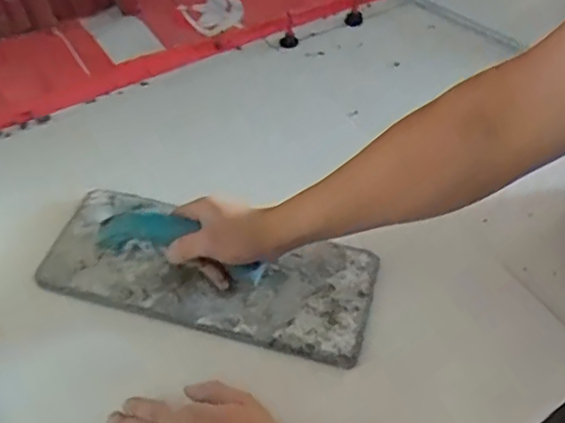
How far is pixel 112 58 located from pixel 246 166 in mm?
329

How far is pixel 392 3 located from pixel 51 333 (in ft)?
2.39

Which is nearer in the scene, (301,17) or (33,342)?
(33,342)

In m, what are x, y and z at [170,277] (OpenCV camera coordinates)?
(-0.118, 0.069, 0.624)

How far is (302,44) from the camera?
92.7 cm

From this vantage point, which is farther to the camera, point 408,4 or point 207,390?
point 408,4

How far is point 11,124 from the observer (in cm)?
81.0

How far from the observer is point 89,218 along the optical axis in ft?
2.22

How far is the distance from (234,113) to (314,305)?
413mm

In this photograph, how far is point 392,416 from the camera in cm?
53.6

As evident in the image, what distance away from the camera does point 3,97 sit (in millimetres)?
946

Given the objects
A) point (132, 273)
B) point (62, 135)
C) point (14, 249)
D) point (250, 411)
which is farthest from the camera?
point (62, 135)

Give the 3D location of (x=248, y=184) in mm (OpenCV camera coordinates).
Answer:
(-55, -43, 948)

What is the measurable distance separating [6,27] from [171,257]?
691 millimetres

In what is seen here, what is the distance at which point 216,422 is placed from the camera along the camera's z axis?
49.5 cm

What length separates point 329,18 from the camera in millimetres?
976

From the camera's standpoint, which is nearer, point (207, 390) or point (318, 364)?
point (207, 390)

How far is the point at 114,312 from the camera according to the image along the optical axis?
615 mm

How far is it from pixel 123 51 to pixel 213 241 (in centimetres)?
61.4

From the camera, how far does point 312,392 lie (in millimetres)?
554

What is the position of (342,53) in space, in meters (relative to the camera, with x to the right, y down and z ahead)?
(0.093, -0.245, 0.923)

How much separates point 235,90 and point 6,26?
0.45m

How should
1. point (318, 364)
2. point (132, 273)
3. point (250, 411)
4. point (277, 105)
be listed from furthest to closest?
1. point (277, 105)
2. point (132, 273)
3. point (318, 364)
4. point (250, 411)
